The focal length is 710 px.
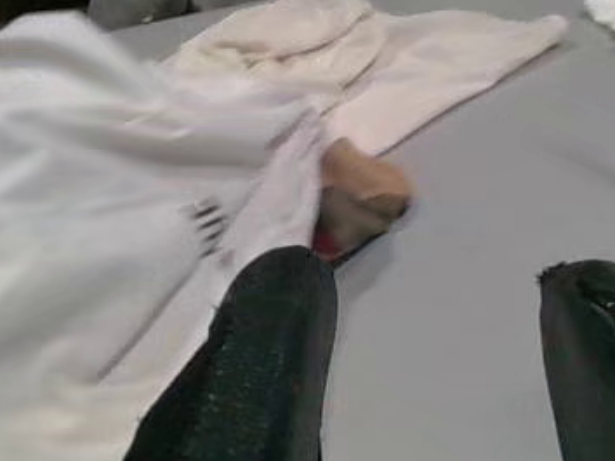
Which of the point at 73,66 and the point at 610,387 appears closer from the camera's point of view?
the point at 610,387

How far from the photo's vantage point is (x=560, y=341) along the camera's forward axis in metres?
0.09

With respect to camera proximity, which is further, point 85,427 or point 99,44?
point 99,44

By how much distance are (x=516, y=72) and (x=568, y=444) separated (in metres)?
0.44

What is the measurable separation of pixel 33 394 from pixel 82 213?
0.06 metres

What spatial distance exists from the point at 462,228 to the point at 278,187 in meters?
0.10

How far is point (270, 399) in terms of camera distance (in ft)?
0.22

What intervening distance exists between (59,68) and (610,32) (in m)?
0.41

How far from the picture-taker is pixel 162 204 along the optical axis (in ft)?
0.83

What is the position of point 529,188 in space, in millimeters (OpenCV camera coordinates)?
(117, -22, 364)

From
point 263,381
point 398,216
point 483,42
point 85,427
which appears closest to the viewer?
point 263,381

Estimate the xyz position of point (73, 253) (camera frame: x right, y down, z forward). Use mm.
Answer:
(-71, 7, 224)

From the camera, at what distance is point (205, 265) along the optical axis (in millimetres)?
258

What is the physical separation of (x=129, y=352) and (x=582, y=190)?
242 mm

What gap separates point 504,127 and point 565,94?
59 mm

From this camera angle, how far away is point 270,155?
0.32 metres

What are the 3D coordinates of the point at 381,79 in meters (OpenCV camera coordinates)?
(0.053, -0.108, 0.503)

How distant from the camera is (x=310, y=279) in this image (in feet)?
0.29

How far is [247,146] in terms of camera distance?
300 millimetres

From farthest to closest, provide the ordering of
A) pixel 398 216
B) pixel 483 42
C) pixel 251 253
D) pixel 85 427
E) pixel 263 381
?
1. pixel 483 42
2. pixel 398 216
3. pixel 251 253
4. pixel 85 427
5. pixel 263 381

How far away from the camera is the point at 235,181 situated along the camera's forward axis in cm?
29.0

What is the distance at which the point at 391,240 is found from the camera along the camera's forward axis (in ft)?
1.14

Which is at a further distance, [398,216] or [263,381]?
[398,216]
